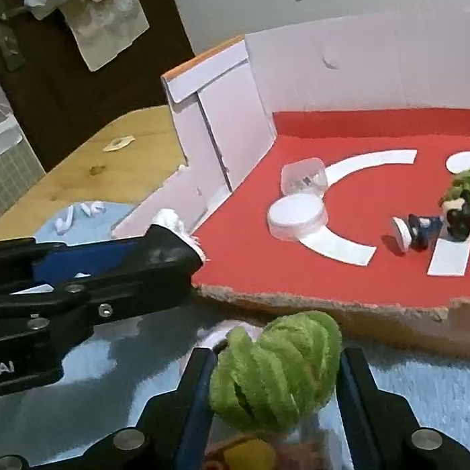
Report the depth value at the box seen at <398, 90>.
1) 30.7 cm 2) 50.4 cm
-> 1
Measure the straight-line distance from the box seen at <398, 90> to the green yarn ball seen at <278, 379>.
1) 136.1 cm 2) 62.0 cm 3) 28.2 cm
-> 3
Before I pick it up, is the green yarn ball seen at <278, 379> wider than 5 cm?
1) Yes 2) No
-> 2
